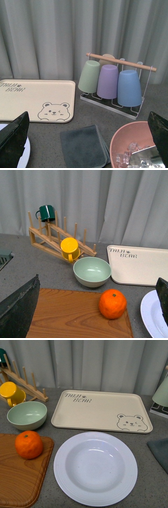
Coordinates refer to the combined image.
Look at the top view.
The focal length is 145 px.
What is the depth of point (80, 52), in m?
0.685
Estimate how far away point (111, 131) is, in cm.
45.8
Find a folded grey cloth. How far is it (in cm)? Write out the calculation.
Location: (82, 146)
Edge pixels: (62, 153), (105, 144)
Apparent size = √((105 − 62)² + (153 − 144)²) = 44 px
True size ≈ 12.2 cm
Distance = focal length × true size ÷ apparent size = 145 × 12.2 ÷ 44 = 40.2 cm
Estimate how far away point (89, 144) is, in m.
0.407
